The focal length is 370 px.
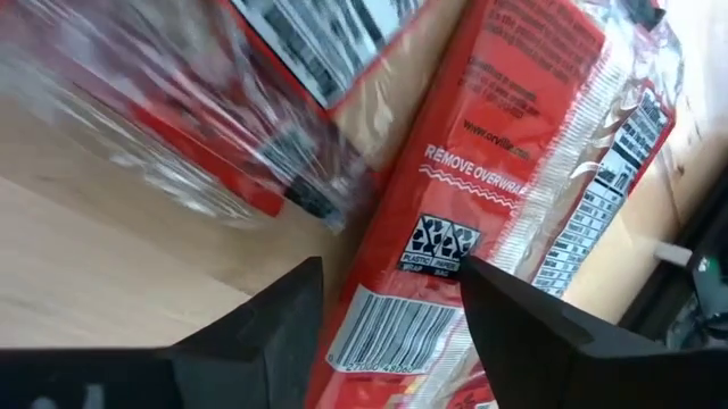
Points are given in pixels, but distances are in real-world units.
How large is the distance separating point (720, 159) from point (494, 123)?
0.277 m

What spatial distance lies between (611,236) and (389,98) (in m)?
0.182

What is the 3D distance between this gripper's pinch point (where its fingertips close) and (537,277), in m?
0.063

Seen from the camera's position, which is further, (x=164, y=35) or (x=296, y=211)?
(x=296, y=211)

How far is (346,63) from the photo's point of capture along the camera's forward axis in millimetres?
95

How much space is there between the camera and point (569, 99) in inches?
4.39

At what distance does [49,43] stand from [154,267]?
2.04 inches

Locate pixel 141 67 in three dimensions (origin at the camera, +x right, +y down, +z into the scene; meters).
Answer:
(-0.046, -0.029, 0.077)

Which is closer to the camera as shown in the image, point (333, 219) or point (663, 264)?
point (333, 219)

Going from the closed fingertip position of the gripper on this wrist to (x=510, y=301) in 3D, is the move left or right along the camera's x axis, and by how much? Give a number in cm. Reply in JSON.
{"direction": "right", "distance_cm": 2.1}

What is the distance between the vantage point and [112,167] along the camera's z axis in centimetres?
8.0

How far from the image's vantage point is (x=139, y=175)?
0.274 feet

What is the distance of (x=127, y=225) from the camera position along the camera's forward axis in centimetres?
8.6

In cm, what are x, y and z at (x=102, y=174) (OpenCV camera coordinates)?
(-5.7, -0.7, 8.0)

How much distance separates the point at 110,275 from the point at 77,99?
0.040 meters

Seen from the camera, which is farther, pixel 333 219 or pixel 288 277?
pixel 333 219

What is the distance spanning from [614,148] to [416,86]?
8.4 centimetres

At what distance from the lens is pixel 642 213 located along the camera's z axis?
0.738 ft

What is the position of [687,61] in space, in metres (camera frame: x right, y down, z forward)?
(0.172, -0.076, 0.192)

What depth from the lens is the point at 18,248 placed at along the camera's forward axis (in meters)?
0.077

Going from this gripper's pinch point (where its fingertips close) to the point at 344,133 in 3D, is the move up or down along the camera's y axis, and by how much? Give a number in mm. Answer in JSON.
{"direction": "up", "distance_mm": 39}

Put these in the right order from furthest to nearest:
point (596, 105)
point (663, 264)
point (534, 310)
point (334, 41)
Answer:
point (663, 264) → point (596, 105) → point (334, 41) → point (534, 310)

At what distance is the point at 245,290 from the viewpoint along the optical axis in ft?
0.345

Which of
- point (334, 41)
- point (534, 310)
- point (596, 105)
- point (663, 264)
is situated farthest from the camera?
point (663, 264)

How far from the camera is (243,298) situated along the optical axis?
10.6cm

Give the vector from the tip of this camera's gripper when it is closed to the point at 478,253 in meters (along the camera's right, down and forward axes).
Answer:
(0.024, -0.004, 0.002)

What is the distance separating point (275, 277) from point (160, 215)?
36 millimetres
